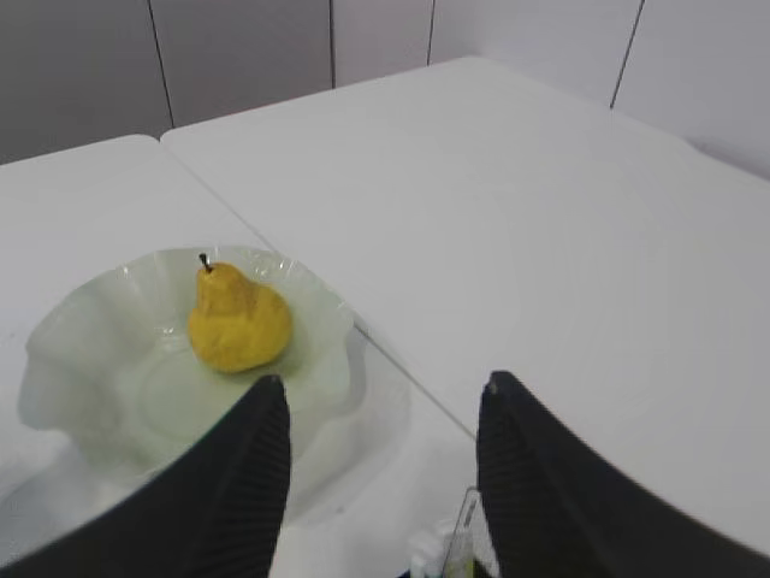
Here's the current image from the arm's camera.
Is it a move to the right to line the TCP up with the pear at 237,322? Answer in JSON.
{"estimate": false}

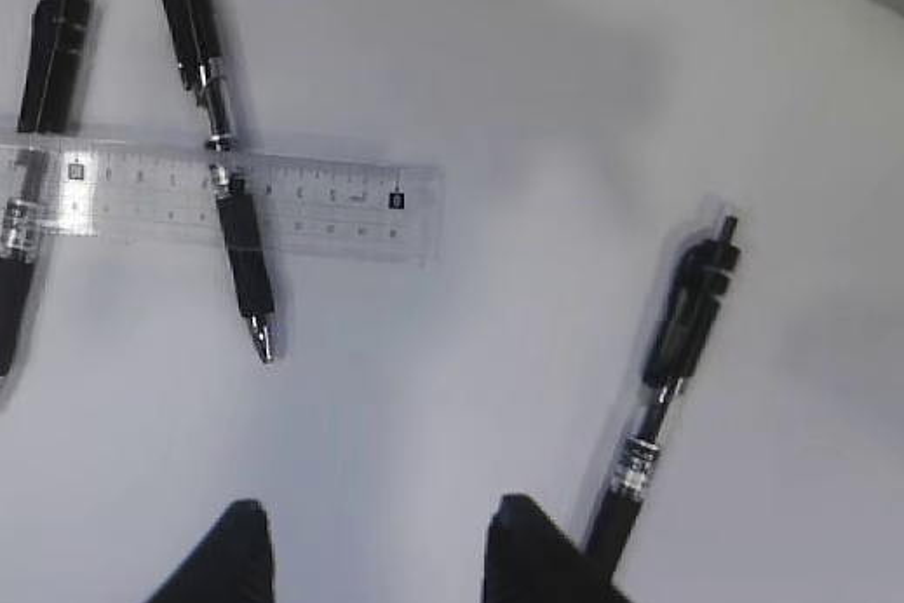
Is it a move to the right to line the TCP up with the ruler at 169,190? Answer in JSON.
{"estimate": false}

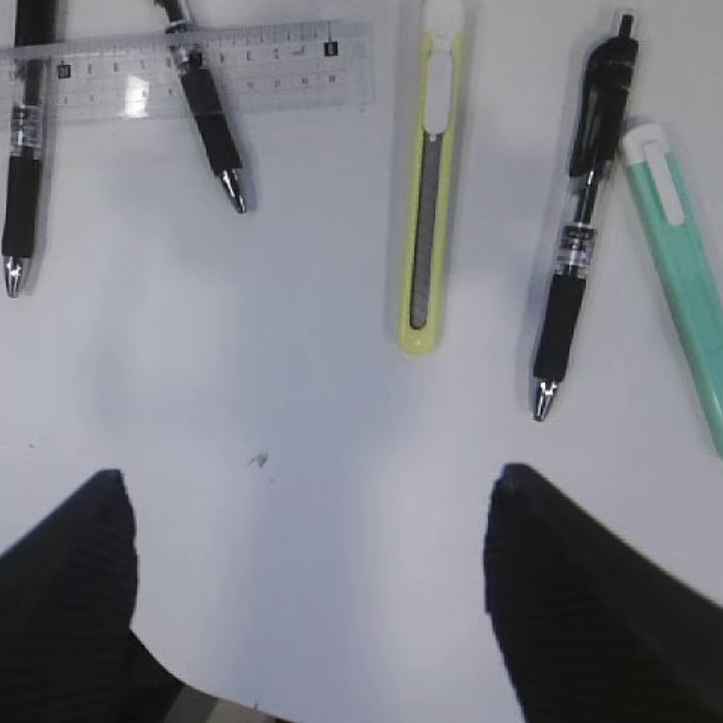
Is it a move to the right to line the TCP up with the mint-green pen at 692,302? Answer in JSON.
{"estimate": true}

